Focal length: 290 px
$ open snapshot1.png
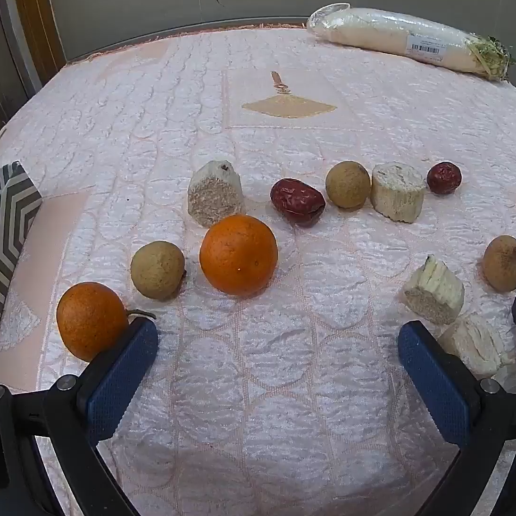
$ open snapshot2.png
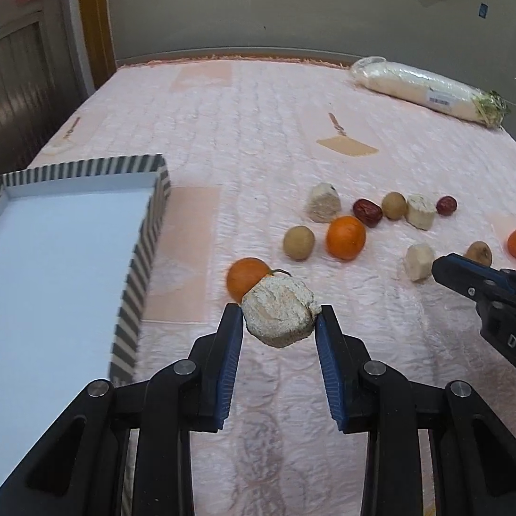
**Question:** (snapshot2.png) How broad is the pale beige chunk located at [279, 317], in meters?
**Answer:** The pale beige chunk located at [279, 317]: about 0.030 m.

